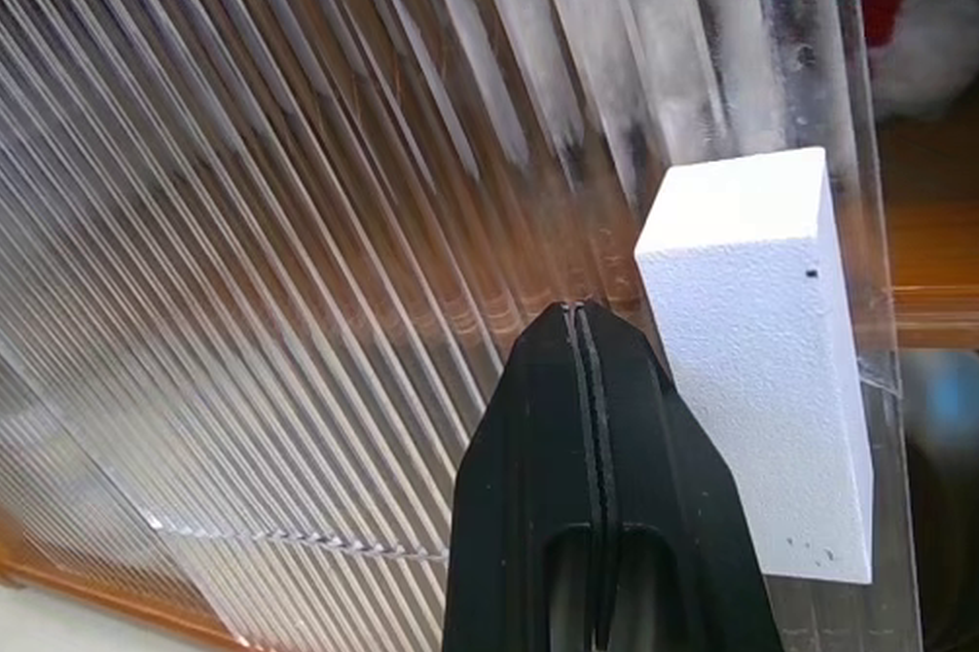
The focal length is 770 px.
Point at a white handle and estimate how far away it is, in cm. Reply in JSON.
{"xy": [765, 343], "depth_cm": 9.2}
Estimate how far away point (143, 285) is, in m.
0.252
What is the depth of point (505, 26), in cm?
12.5
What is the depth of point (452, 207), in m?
0.160
